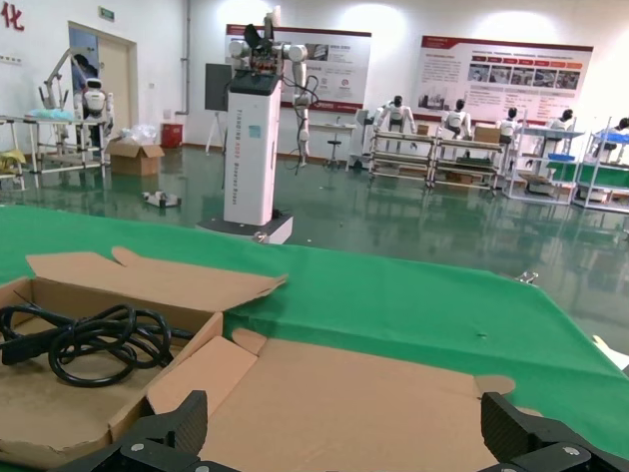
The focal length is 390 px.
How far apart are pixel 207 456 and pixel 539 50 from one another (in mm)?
7109

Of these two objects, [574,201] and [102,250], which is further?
[574,201]

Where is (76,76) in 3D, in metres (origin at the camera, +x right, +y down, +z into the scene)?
(-3.157, -2.118, 5.145)

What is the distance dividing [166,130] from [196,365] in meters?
7.031

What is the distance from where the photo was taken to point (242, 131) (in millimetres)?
2552

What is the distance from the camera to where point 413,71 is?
20.164 ft

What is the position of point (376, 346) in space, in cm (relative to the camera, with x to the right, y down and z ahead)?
(7.7, 13.8, 48.5)

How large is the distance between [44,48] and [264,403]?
20.224 feet

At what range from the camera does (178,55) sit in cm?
670.5

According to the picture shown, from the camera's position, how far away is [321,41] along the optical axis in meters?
6.134

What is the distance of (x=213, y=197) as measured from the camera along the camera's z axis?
14.677ft

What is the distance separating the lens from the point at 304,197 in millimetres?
4688

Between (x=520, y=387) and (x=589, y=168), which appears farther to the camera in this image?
(x=589, y=168)

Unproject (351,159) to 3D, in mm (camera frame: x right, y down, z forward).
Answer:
(612, -1259, 6433)

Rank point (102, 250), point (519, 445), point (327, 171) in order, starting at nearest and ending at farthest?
point (519, 445), point (102, 250), point (327, 171)

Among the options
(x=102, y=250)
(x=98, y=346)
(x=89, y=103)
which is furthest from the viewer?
(x=89, y=103)

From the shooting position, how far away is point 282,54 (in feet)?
8.691

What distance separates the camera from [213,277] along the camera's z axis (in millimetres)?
606

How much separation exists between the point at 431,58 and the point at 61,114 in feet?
17.011

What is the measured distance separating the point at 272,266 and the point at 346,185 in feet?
16.267

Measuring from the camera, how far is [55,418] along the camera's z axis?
328mm

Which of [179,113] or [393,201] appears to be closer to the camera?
[393,201]

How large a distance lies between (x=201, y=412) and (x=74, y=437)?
0.250m
